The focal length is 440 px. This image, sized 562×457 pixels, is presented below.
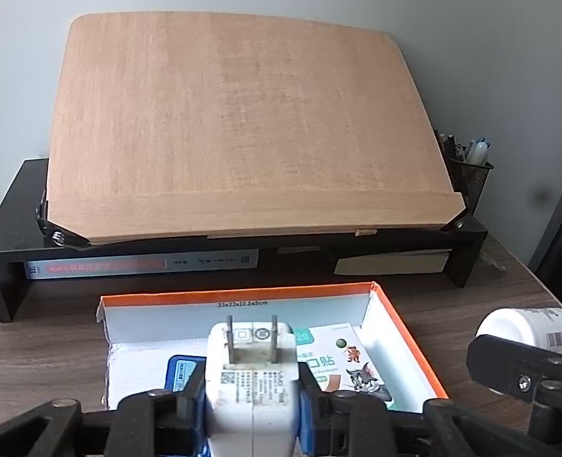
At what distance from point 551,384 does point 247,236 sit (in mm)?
264

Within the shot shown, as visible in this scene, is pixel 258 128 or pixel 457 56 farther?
pixel 457 56

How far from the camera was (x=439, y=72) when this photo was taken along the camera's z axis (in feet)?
1.807

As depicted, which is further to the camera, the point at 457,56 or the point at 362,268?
the point at 457,56

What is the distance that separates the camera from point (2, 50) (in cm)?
38.3

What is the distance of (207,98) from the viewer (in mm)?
385

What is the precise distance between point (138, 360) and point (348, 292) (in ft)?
0.578

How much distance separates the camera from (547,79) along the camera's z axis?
0.604 metres

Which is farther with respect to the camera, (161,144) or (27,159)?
(27,159)

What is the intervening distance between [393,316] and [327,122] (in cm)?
19.3

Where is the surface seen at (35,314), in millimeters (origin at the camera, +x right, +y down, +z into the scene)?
(-215, 71, 333)

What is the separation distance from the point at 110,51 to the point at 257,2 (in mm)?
173

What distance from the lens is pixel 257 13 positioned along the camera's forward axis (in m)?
0.452

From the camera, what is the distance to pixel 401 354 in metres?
0.312

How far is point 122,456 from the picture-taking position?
0.068 metres

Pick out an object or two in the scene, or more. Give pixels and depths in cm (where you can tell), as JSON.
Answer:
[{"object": "open orange-rimmed box", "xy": [406, 337], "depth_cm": 30.9}, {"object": "bandage box", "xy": [348, 363], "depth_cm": 29.7}, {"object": "white plug adapter", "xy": [251, 395], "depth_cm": 11.0}, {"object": "blue packet", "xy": [181, 372]}]

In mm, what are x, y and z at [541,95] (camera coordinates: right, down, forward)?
(439, -234, 618)

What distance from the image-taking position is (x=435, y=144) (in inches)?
17.42
